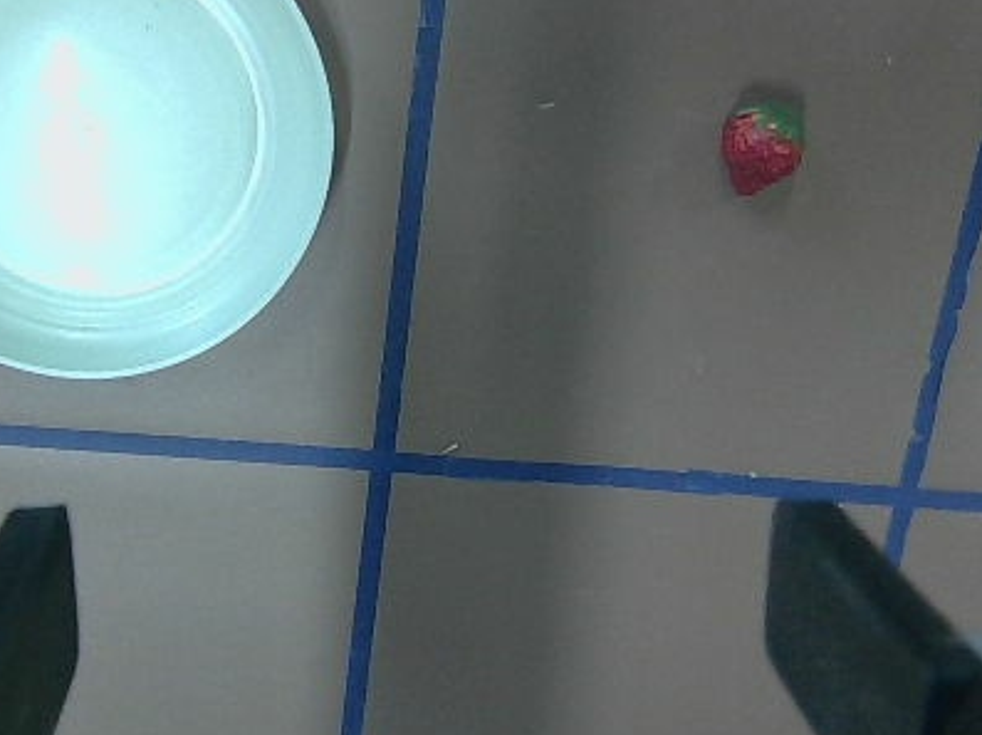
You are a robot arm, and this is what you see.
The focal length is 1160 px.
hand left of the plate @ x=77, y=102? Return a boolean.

false

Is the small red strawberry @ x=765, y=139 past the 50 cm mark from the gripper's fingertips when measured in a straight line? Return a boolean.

false

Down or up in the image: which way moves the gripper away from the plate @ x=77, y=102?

down

